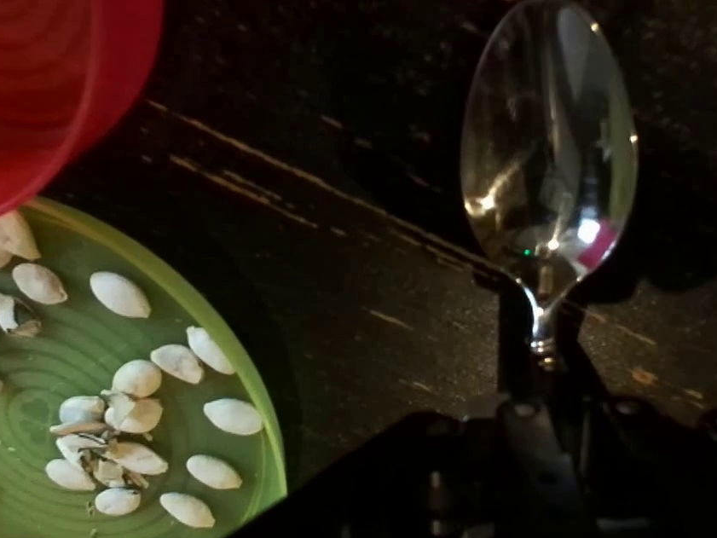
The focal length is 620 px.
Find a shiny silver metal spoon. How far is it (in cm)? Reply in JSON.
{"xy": [550, 145], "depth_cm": 14.7}
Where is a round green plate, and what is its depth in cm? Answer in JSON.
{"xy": [9, 511], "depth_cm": 24.4}
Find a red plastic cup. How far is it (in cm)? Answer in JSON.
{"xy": [9, 102], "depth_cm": 17.4}
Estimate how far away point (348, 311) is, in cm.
19.2
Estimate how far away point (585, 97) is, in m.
0.14
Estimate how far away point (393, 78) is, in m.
0.16
